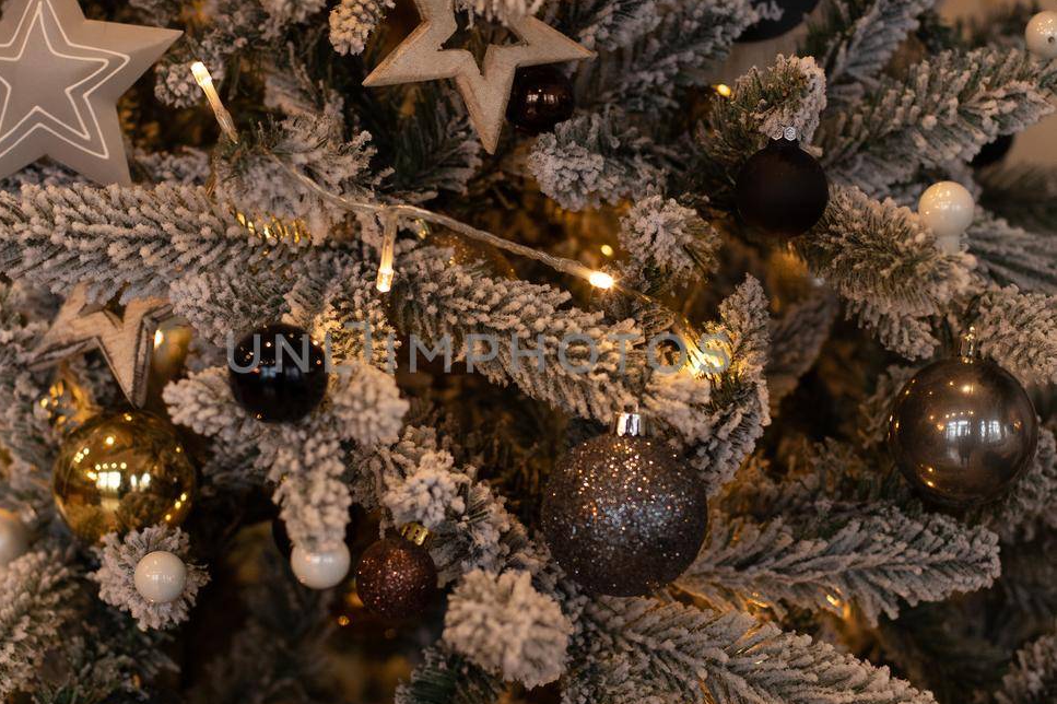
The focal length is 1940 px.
[INFO] dist the white wooden star ornament at 45,81 to the glitter dark bauble at 624,516: 38.3 centimeters
[INFO] estimated depth of the beige wooden star ornament at 461,61: 95.8 centimeters
[INFO] point-to-point distance the beige wooden star ornament at 461,61–the spot at 403,572: 25.6 centimeters
[INFO] the glitter dark bauble at 624,516 range from camera: 92.4 centimeters
